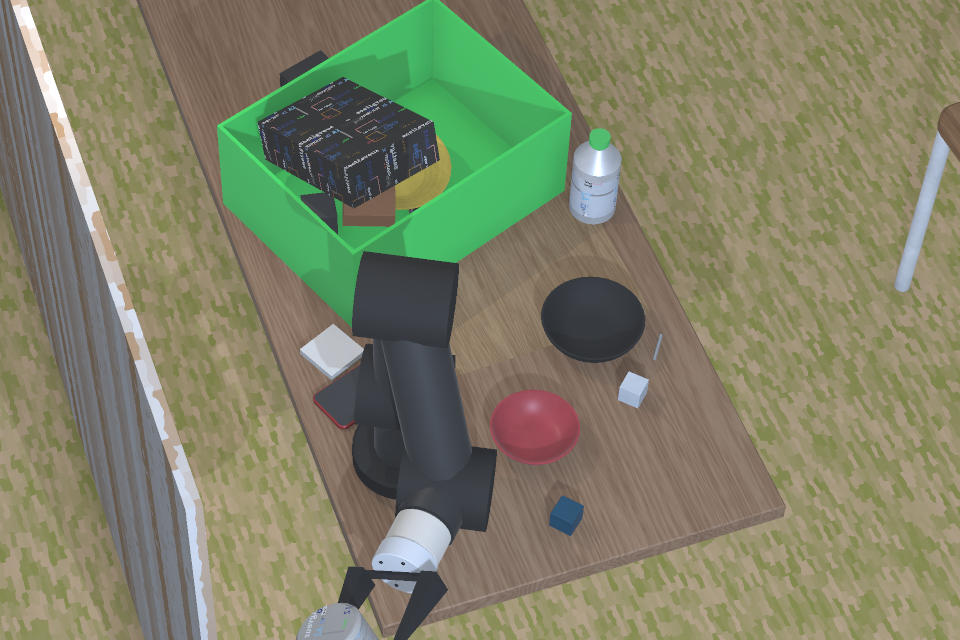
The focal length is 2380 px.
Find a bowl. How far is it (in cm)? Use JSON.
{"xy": [592, 319], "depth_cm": 335.0}
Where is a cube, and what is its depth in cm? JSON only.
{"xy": [633, 389], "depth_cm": 324.8}
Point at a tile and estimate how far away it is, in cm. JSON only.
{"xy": [332, 351], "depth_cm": 329.5}
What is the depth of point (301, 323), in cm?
333.4
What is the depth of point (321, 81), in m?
3.42
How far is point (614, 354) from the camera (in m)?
3.30
